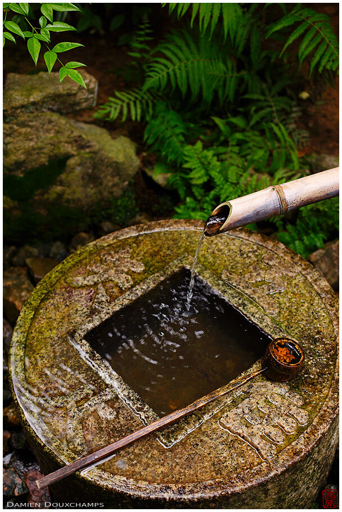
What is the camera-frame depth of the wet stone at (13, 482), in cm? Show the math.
Edge pixels: (12, 468), (12, 497)
Real size parallel to the image plane ≈ 20.0 cm
Size in pixels = 497 - 468 = 29 px
Focal length ≈ 430 px
Distance from the camera = focal length * real size / size in pixels = 430 * 20.0 / 29 = 296.6 cm
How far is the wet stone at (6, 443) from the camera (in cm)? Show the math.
Edge pixels: (4, 430), (4, 456)
Real size parallel to the image plane ≈ 20.0 cm
Size in pixels = 456 - 430 = 26 px
Distance from the camera = focal length * real size / size in pixels = 430 * 20.0 / 26 = 330.8 cm
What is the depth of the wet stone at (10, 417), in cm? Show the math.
Edge pixels: (11, 403), (11, 427)
Real size parallel to the image plane ≈ 18.3 cm
Size in pixels = 427 - 403 = 24 px
Distance from the camera = focal length * real size / size in pixels = 430 * 18.3 / 24 = 327.9 cm
